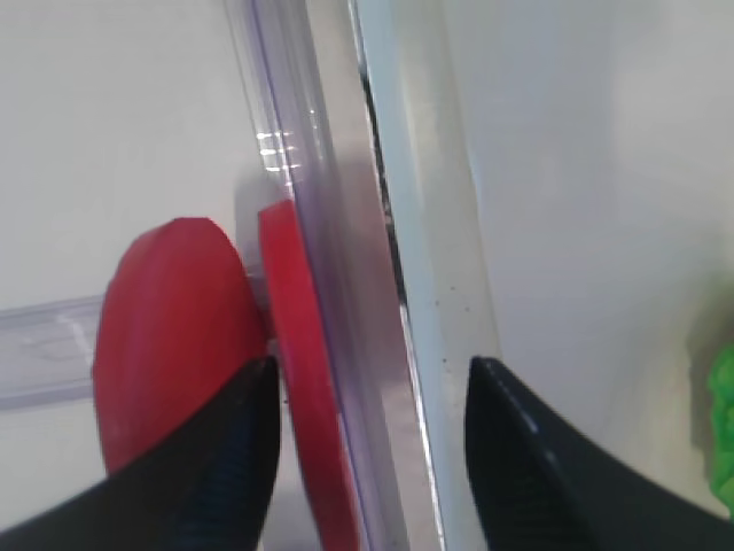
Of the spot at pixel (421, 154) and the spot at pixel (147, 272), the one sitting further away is the spot at pixel (421, 154).
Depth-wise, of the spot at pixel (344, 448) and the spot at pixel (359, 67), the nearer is the spot at pixel (344, 448).
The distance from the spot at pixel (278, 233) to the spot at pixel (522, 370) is 4.2 inches.
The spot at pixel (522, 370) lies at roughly 7.2 inches from the camera.
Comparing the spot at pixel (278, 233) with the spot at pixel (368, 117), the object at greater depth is the spot at pixel (368, 117).
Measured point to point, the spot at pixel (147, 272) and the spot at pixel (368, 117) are 3.2 inches apart.
